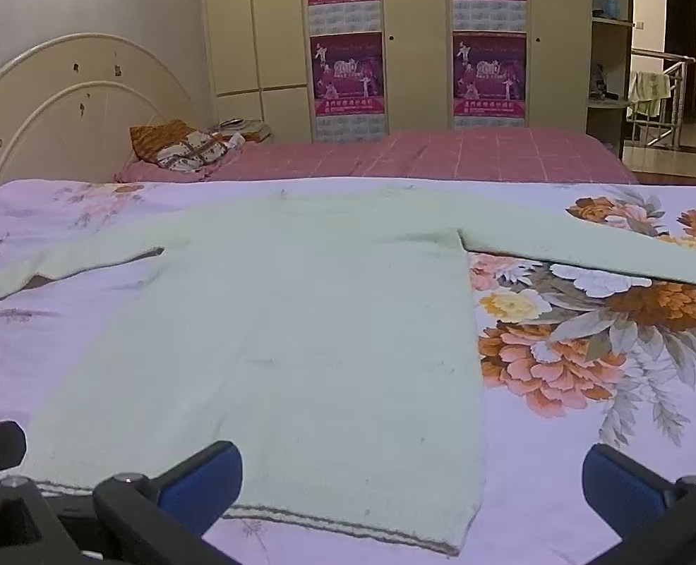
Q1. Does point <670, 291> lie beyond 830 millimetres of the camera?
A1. nope

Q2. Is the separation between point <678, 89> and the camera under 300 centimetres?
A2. nope

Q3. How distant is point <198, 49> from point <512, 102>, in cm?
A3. 176.4

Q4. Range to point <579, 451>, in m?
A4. 0.322

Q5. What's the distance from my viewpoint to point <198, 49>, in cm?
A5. 269.2

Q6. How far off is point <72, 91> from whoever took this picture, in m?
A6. 1.693

